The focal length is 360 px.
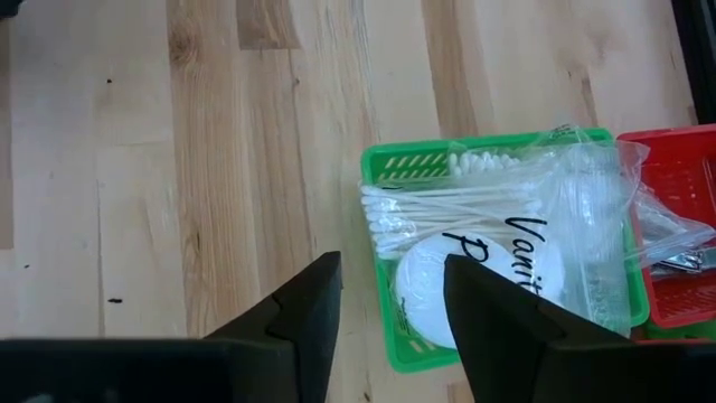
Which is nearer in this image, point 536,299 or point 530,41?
point 536,299

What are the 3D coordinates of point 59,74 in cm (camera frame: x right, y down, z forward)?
(-18.1, -7.7, 21.8)

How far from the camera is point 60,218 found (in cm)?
20.8

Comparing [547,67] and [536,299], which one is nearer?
[536,299]

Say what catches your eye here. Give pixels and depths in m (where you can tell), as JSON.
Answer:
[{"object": "clear packet", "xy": [526, 242]}, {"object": "green bin", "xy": [382, 169], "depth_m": 0.191}, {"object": "red bin", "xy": [679, 168], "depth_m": 0.284}]

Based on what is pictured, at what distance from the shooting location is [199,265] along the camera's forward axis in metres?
0.219

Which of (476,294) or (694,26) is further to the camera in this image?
(694,26)

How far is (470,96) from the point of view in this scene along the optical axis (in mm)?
265

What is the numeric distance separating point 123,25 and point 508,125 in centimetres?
26.8

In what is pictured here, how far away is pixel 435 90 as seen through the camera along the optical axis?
26.1cm

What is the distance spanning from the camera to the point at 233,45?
0.239 metres

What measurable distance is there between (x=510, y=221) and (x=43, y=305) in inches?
9.87

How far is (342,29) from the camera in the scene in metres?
0.254

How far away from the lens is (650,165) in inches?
11.01

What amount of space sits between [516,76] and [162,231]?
26.8 centimetres

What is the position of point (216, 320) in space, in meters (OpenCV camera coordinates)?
(-0.085, 0.070, 0.216)

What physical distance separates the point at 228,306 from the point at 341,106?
0.146 meters

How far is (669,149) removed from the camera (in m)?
0.249
